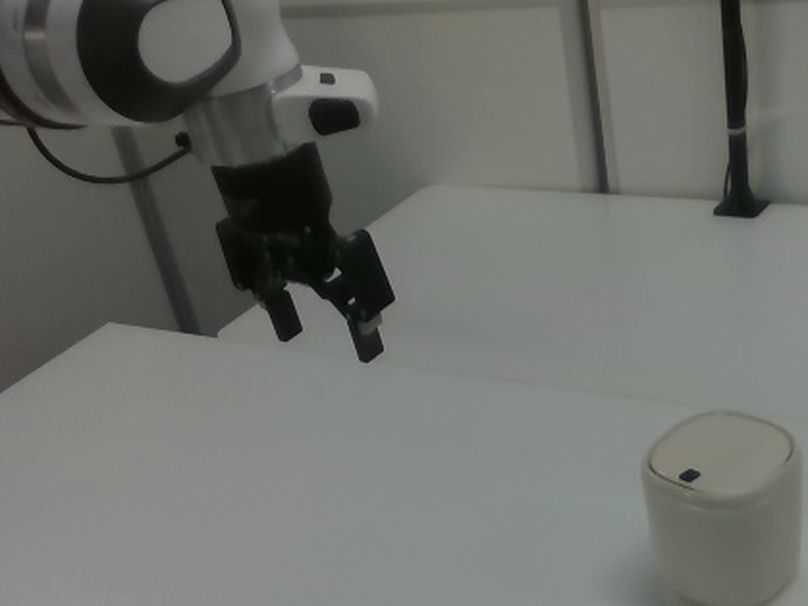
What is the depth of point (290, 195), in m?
0.812
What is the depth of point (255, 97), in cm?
76.4
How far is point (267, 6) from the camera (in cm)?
75.3
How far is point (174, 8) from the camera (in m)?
0.675
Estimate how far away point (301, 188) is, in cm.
81.5
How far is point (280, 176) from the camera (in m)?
0.802
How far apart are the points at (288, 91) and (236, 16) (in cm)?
5.8
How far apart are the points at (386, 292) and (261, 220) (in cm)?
10.0
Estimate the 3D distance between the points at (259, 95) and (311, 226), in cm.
10.0
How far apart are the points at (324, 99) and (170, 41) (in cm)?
12.3
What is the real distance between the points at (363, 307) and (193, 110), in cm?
17.2
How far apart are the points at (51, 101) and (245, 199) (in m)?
0.147
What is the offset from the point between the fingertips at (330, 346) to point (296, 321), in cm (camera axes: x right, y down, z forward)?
-3.3, -2.2, 2.3
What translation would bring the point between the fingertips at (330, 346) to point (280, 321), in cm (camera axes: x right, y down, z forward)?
-4.2, -2.1, 1.0
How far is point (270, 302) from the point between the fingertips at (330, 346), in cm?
5.8
